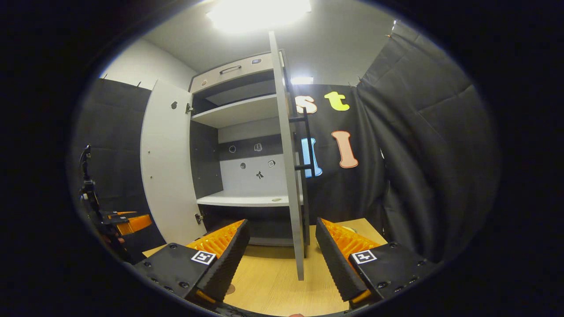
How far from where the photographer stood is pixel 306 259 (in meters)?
0.51

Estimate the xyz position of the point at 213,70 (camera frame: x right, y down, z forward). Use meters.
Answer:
(-0.384, -0.583, 0.564)

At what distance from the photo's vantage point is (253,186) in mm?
866

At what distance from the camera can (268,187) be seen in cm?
85.2

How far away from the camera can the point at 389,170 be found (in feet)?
2.77

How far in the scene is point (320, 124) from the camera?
1.01 metres

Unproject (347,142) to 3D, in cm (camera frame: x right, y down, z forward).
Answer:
(47.9, -16.4, 94.5)

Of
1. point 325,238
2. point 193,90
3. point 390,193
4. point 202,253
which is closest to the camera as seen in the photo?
point 202,253

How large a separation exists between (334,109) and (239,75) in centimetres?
83.1

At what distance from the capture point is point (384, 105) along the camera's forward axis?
75.9 centimetres

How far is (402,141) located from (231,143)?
1.13m

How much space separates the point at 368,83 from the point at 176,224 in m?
1.66

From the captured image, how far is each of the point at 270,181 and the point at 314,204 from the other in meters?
0.38

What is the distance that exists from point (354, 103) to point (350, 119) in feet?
0.81

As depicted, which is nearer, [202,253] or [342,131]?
[202,253]

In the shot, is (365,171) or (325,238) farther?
(365,171)

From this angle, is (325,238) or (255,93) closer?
(325,238)

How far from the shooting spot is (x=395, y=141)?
740 mm

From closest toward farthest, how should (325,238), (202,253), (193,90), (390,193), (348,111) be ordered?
1. (202,253)
2. (325,238)
3. (193,90)
4. (390,193)
5. (348,111)

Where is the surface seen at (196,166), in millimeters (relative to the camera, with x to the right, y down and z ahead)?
(-453, 25, 647)

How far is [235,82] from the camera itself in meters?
0.59

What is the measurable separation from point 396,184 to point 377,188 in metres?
0.17

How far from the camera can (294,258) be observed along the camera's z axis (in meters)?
0.53
